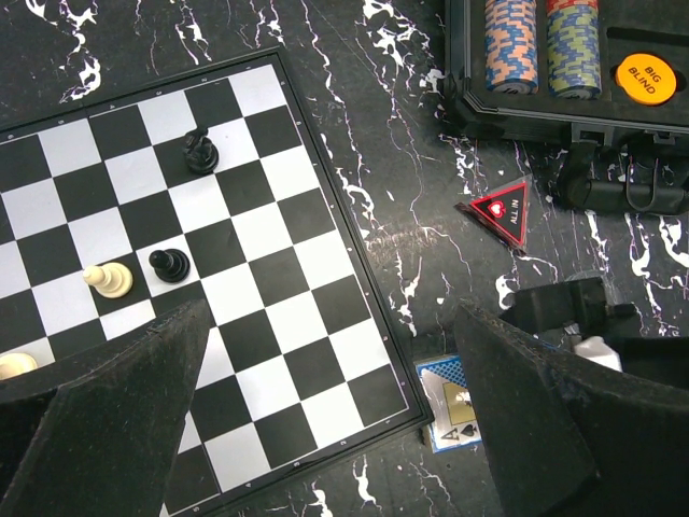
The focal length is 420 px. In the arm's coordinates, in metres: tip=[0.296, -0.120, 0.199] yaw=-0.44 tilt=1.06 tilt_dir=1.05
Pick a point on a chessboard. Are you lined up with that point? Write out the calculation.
Chessboard: pixel (307, 381)
Where the gripper would land if lowered straight down: (303, 325)
Offset right in the picture ~ 0.004 m
Offset up in the picture ~ -0.040 m
Picture right, in the arm's axes = (cos(yaw), sin(yaw)) = (cos(-0.44), sin(-0.44)) = (0.905, -0.426)
Picture up, in the arm's axes = (-sin(yaw), cos(yaw)) = (0.426, 0.905)
Move = offset right * picture right + offset up * picture up = 0.004 * (0.905, -0.426) + (-0.040) * (0.426, 0.905) = (-0.013, -0.038) m
Goal = tip + move = (0.296, -0.120) + (-0.013, -0.038) = (0.283, -0.158) m
Length of the move = sqrt((-0.013)**2 + (-0.038)**2) = 0.040 m
Lined up (within 0.02 m)? 0.040 >= 0.02, so no
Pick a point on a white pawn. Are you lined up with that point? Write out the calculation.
White pawn: pixel (111, 279)
Where the gripper would land if lowered straight down: (303, 325)
Offset right in the picture ~ -0.127 m
Offset up in the picture ~ 0.028 m
Picture right, in the arm's axes = (cos(yaw), sin(yaw)) = (cos(-0.44), sin(-0.44)) = (0.905, -0.426)
Picture up, in the arm's axes = (-sin(yaw), cos(yaw)) = (0.426, 0.905)
Move = offset right * picture right + offset up * picture up = -0.127 * (0.905, -0.426) + 0.028 * (0.426, 0.905) = (-0.103, 0.079) m
Goal = tip + move = (0.296, -0.120) + (-0.103, 0.079) = (0.193, -0.041) m
Length of the move = sqrt((-0.103)**2 + 0.079**2) = 0.130 m
Lined up (within 0.02 m)? 0.130 >= 0.02, so no
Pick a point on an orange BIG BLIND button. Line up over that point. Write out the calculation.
Orange BIG BLIND button: pixel (647, 78)
Where the gripper would land if lowered straight down: (303, 325)
Offset right in the picture ~ 0.283 m
Offset up in the picture ~ 0.206 m
Picture right, in the arm's axes = (cos(yaw), sin(yaw)) = (cos(-0.44), sin(-0.44)) = (0.905, -0.426)
Picture up, in the arm's axes = (-sin(yaw), cos(yaw)) = (0.426, 0.905)
Move = offset right * picture right + offset up * picture up = 0.283 * (0.905, -0.426) + 0.206 * (0.426, 0.905) = (0.344, 0.066) m
Goal = tip + move = (0.296, -0.120) + (0.344, 0.066) = (0.640, -0.054) m
Length of the move = sqrt(0.344**2 + 0.066**2) = 0.350 m
Already lined up (within 0.02 m)? 0.350 >= 0.02, so no
